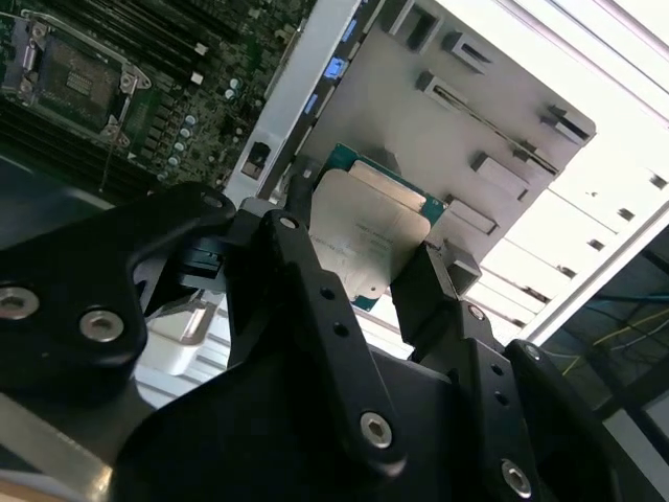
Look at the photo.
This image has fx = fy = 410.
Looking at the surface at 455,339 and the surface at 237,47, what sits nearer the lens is the surface at 455,339.
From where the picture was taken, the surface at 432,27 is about 11.8 inches away.
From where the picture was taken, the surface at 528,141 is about 14.6 inches away.
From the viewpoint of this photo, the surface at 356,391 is 2.6 inches away.
